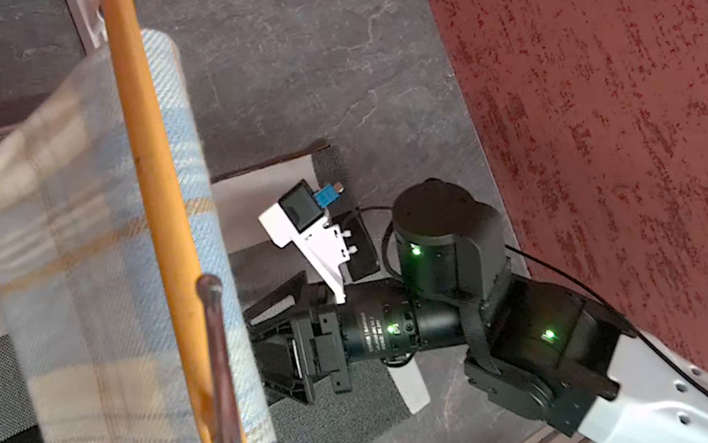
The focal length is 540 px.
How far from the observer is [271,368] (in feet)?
1.419

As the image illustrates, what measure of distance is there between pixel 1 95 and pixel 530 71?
713 millimetres

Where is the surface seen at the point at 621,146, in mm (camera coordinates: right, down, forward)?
(341, -98, 783)

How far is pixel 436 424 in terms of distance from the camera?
27.03 inches

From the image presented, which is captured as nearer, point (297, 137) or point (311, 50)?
point (297, 137)

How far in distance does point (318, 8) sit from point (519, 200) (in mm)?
427

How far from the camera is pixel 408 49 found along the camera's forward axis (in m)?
0.811

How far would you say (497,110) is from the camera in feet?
2.954

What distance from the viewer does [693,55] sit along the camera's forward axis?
0.703 meters

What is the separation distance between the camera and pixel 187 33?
586 mm

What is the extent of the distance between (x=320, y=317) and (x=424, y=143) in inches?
16.65

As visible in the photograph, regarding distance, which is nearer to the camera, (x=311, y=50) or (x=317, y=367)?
(x=317, y=367)

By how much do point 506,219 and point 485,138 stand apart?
0.127 m

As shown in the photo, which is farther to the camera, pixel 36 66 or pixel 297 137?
pixel 297 137

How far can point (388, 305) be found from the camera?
1.433 feet

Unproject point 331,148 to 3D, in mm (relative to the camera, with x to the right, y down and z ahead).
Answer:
(-32, -87, 678)

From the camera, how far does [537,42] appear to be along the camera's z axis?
82.6 cm

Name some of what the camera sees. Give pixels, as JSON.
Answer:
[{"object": "hanger", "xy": [151, 156]}]
